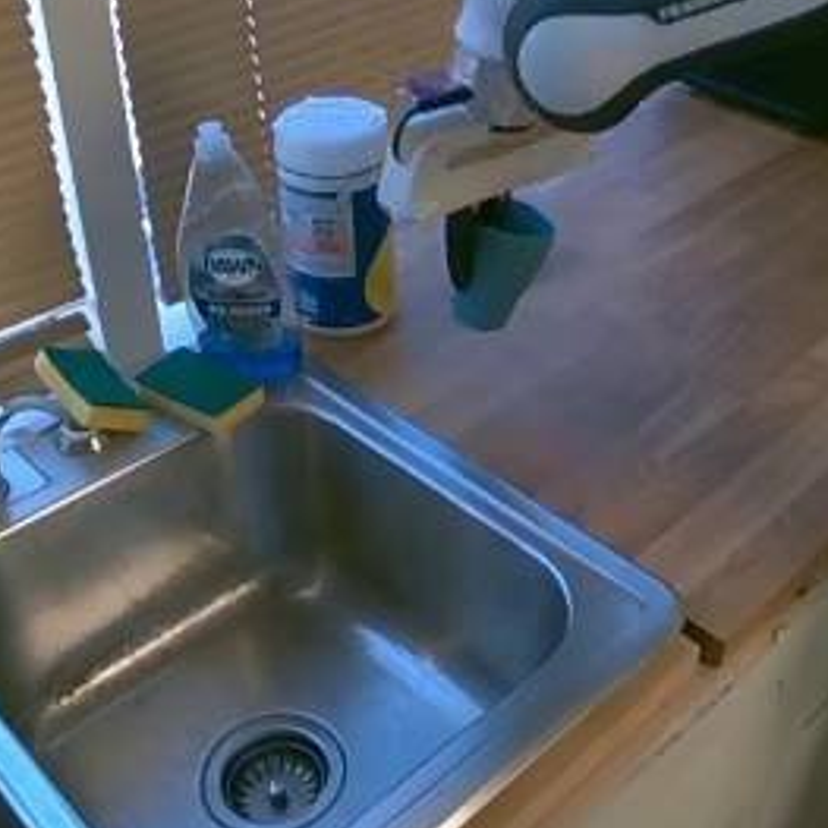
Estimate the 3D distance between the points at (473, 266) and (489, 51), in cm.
20.4
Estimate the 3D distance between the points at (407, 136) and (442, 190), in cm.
5.7
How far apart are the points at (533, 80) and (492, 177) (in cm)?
19.3
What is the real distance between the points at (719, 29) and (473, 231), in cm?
32.1
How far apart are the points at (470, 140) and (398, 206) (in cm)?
7.3
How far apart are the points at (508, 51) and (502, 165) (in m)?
0.180
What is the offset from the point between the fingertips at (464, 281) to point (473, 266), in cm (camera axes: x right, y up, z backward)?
0.7, 1.3, 2.2
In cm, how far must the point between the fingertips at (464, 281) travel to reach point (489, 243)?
4.3
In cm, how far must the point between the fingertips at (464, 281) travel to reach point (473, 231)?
6.3
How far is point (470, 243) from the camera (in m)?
1.021
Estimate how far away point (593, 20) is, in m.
0.771
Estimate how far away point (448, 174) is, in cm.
94.3
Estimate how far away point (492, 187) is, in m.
0.989
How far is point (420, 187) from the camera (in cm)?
92.7
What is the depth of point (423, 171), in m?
0.921
